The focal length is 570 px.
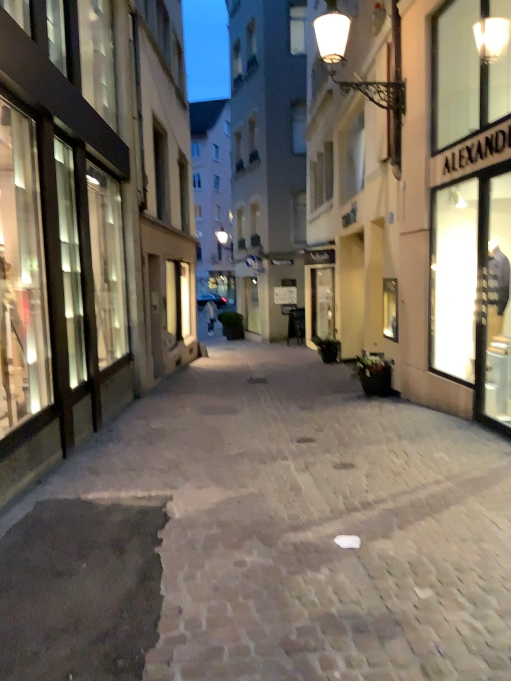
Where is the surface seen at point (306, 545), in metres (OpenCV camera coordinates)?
(0.28, 1.17, 3.12)

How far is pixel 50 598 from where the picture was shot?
261cm

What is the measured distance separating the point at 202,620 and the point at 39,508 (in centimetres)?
184

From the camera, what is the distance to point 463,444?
495 cm

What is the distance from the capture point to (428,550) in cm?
305

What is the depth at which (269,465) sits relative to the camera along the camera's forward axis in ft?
15.5

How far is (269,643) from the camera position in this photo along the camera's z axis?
2246 millimetres

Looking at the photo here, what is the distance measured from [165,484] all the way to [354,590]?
202 centimetres

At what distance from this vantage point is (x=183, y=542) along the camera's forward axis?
319 cm

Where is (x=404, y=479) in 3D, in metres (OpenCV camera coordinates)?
(1.12, 1.08, 4.21)

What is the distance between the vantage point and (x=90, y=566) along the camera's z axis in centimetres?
292

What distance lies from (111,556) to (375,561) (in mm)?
1395

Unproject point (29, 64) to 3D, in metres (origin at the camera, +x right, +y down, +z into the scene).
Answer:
(-1.62, -1.94, 4.07)

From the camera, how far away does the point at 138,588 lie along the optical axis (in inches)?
106

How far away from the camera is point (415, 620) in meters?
2.39
